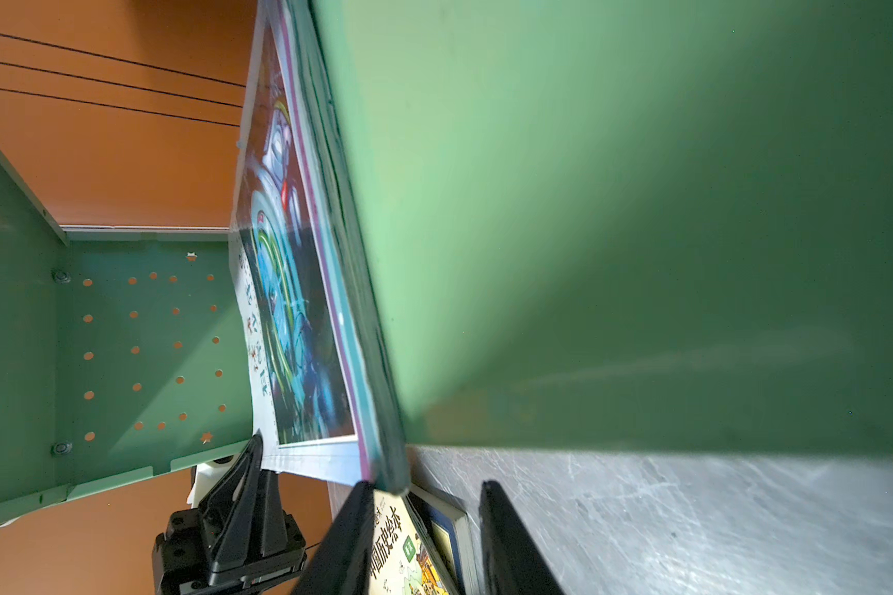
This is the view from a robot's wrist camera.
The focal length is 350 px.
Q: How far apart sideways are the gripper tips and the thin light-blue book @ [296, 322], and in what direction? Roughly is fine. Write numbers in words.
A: Left: six centimetres
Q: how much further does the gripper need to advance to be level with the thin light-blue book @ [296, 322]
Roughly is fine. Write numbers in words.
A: Eight centimetres
